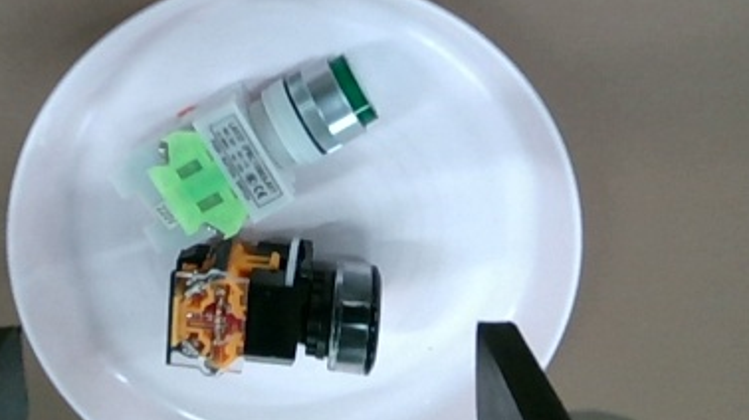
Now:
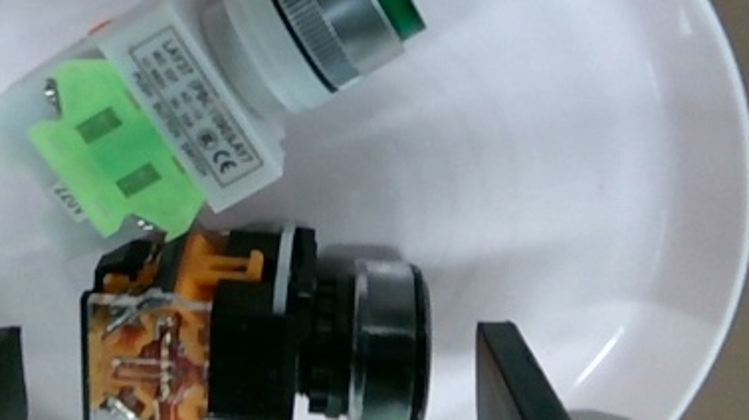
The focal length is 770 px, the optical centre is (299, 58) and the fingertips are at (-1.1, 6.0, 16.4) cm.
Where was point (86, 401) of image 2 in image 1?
[169, 341]
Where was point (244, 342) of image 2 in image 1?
[268, 303]
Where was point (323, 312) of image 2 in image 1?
[316, 289]
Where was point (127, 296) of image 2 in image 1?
[198, 273]
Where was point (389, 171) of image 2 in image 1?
[358, 201]
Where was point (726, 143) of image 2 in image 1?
[563, 198]
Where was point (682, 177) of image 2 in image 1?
[541, 215]
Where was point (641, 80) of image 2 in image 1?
[515, 154]
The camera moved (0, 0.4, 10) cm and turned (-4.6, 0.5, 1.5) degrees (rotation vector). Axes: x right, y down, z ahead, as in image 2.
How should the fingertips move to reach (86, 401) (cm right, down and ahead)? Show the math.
Match in image 1: (169, 341)
Lens distortion: small
Without the rotation = (169, 341) rotated by (4.6, -0.5, -1.5) degrees = (172, 276)
Parallax in y = 276 - 401 = -125 px
Pixels from centre = 276 - 58 = 218 px
Depth = (focal length × move down - pixels from centre × move ahead) / parallax = (770 × 0.4 - 218 × 10) / (-125) = (308 - 2180) / (-125) = -1872 / (-125) = 15.0 cm
Right of the camera = (x - centre x) × depth / focal length = (86 - 299) × 15.0 / 770 = -4.1 cm
Down from the camera = (y - centre y) × depth / focal length = (401 - 58) × 15.0 / 770 = 6.7 cm
Offset = (right, down, depth) - fingertips = (-4.1, 6.7, 15.0) - (-1.1, 6.0, 16.4) = (-3.0, 0.7, -1.4) cm
Would the fingertips close on that exact spot? maybe
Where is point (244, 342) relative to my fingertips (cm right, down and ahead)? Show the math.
Match in image 1: (268, 303)
Lens distortion: small
Without the rotation = (268, 303) rotated by (4.6, -0.5, -1.5) degrees = (268, 237)
Parallax in y = 237 - 342 = -105 px
Pixels from centre = 237 - 58 = 179 px
Depth = (focal length × move down - pixels from centre × move ahead) / parallax = (770 × 0.4 - 179 × 10) / (-105) = (308 - 1790) / (-105) = -1482 / (-105) = 14.1 cm
Right of the camera = (x - centre x) × depth / focal length = (244 - 299) × 14.1 / 770 = -1.0 cm
Down from the camera = (y - centre y) × depth / focal length = (342 - 58) × 14.1 / 770 = 5.2 cm
Offset = (right, down, depth) - fingertips = (-1.0, 5.2, 14.1) - (-1.1, 6.0, 16.4) = (0.1, -0.8, -2.3) cm
Would the fingertips close on that exact spot? yes
